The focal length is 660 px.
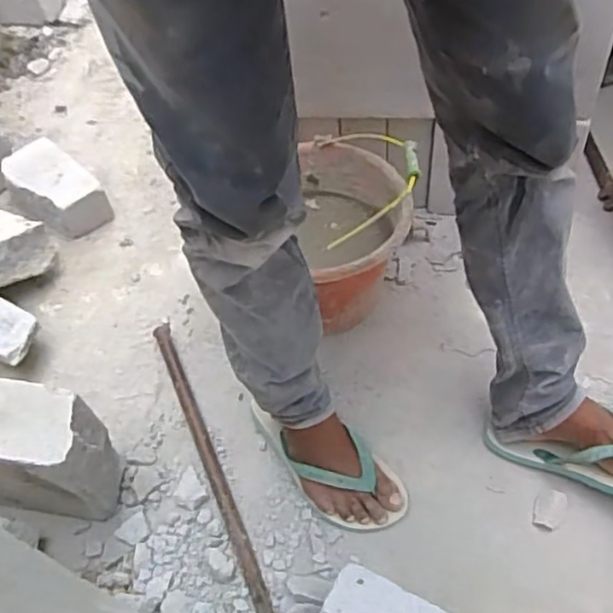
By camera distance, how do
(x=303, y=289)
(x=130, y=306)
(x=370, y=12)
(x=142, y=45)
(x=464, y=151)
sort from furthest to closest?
(x=130, y=306) → (x=370, y=12) → (x=303, y=289) → (x=464, y=151) → (x=142, y=45)

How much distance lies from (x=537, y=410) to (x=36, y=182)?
91.9cm

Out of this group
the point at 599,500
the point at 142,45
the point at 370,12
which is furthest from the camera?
the point at 370,12

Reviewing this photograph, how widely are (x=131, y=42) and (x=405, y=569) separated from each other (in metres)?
0.65

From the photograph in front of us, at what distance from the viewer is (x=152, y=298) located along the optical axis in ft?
3.65

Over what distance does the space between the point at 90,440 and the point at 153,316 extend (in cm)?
32.3

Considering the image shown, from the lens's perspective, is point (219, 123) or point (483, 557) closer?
point (219, 123)

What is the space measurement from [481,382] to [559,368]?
0.645 ft

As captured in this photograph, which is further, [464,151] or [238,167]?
[464,151]

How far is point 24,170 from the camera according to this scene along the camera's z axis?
123.5 centimetres

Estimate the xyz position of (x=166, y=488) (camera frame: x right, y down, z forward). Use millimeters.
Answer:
(-191, 250, 893)

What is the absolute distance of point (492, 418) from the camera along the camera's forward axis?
89.1 centimetres

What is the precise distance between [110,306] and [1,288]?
6.42 inches

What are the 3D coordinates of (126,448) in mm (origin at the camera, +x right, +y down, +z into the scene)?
(-255, 204, 939)

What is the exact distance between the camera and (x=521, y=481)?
85.1 cm

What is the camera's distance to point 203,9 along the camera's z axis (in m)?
0.48

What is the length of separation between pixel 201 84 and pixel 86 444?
0.47m

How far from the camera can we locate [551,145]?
1.936ft

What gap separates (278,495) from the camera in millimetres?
876

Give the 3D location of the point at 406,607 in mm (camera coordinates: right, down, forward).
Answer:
(102, 308, 641)

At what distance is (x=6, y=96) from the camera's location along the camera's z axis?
1.46 m

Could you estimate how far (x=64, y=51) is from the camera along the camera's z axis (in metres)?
1.55
